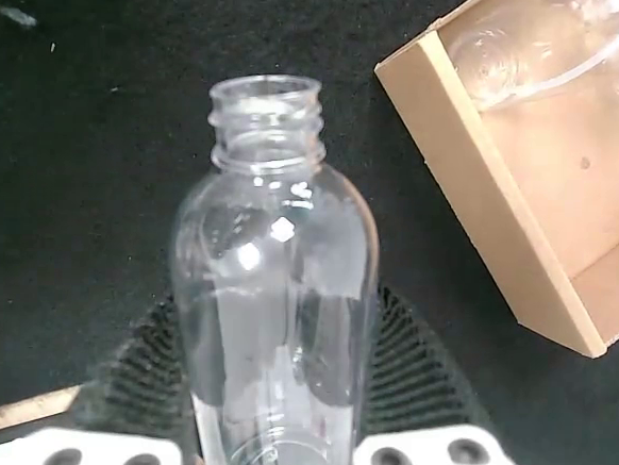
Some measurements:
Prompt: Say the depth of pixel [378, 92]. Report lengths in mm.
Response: 226mm.

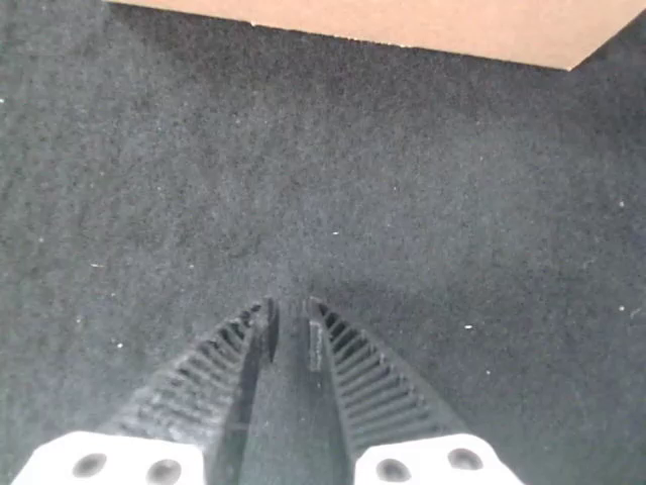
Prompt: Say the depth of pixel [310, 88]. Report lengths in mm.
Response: 151mm.

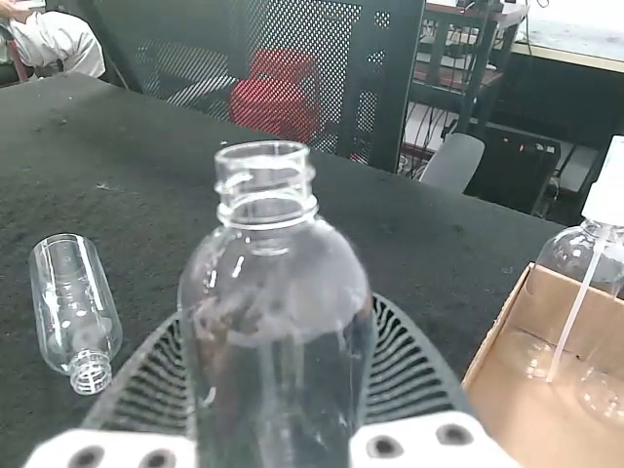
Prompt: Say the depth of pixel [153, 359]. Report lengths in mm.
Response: 119mm.

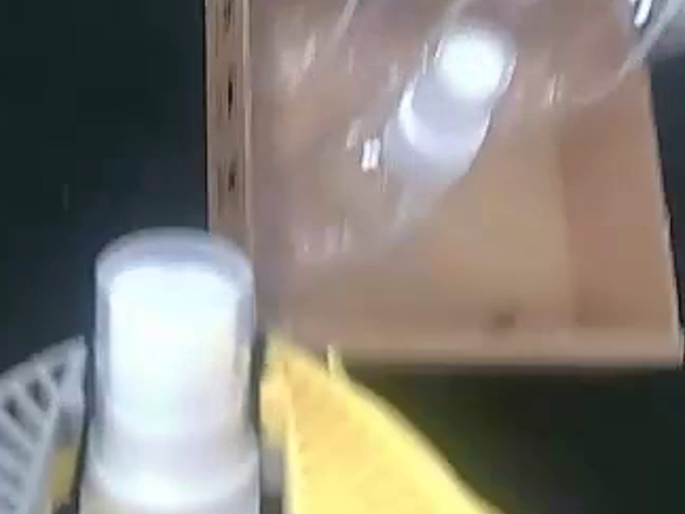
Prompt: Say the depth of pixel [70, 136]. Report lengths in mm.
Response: 338mm.

